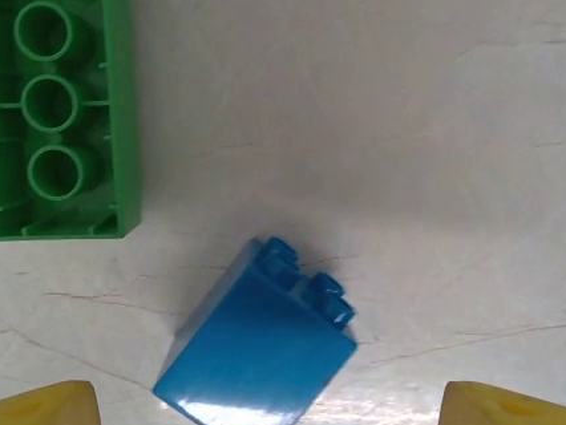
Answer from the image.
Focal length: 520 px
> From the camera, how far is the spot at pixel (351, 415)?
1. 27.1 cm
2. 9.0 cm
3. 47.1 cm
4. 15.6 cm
4. 15.6 cm
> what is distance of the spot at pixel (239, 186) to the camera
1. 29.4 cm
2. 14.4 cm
2. 14.4 cm
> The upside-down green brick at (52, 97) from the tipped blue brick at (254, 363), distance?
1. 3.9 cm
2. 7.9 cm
2. 7.9 cm
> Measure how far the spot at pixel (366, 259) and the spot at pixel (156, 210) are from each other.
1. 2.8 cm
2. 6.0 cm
2. 6.0 cm
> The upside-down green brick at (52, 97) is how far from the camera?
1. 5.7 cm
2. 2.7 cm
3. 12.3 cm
3. 12.3 cm
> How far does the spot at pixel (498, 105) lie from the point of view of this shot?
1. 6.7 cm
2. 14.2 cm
2. 14.2 cm
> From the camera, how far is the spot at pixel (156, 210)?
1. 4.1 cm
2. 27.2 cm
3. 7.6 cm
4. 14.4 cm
4. 14.4 cm
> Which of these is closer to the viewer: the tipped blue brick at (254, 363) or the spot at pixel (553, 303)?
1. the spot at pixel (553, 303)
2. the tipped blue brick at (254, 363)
2. the tipped blue brick at (254, 363)
